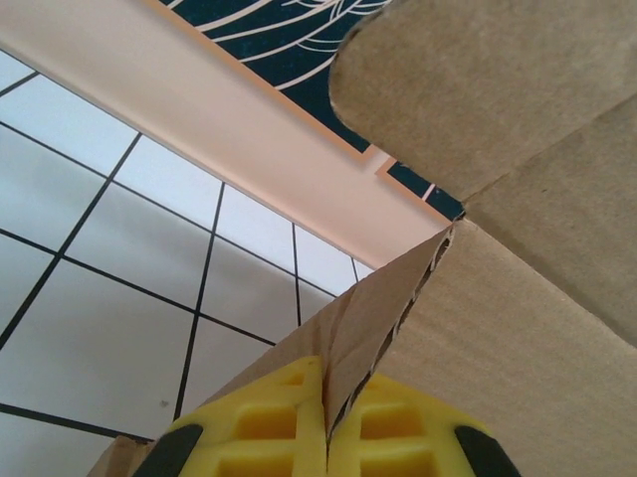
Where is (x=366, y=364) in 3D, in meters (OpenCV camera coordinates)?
(0.009, 0.022, 0.070)

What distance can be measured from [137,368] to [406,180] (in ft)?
1.302

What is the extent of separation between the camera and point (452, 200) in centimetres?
54.9

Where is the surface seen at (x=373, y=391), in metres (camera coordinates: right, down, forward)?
(0.011, 0.029, 0.075)

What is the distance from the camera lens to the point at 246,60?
0.415m

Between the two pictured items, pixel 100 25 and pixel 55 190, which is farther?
pixel 100 25

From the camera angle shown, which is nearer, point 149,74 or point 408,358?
point 408,358

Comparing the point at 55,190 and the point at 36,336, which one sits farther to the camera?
the point at 55,190

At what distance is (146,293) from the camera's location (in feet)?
0.917

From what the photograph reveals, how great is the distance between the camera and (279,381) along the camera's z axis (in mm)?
81

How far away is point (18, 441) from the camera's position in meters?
0.179

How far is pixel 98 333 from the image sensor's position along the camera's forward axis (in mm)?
237

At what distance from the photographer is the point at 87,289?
0.824ft

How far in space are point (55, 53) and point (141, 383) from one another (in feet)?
1.158

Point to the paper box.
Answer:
(518,328)

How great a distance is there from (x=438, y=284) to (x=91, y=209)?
285 millimetres

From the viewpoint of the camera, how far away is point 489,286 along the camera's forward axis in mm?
103

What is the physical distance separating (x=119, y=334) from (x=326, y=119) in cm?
32.5
